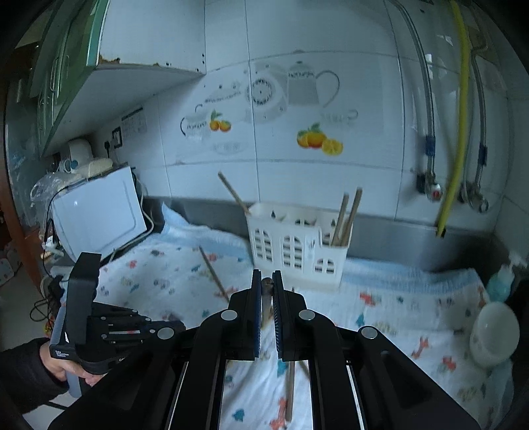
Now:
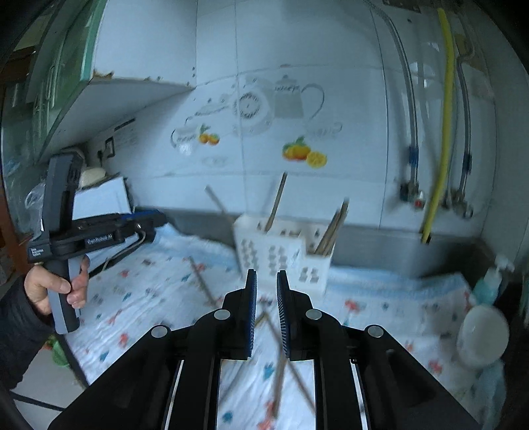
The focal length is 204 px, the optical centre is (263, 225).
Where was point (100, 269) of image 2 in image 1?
[106, 260]
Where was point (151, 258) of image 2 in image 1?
[160, 248]
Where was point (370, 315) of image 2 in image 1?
[385, 309]
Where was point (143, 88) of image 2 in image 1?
[151, 74]
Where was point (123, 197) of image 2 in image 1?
[130, 186]
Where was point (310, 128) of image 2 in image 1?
[325, 115]
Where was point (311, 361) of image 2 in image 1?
hidden
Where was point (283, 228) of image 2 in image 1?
[297, 217]
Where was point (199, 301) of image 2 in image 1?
[210, 292]
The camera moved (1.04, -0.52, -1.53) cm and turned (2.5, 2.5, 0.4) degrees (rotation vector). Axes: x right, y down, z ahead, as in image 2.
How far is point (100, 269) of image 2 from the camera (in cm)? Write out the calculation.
Match in image 1: (106, 260)
Lens distortion: too large to triangulate
Estimated depth ≈ 49.1 cm
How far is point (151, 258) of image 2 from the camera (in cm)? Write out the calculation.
Match in image 1: (160, 248)
Lens distortion: too large to triangulate
Estimated depth ≈ 55.1 cm
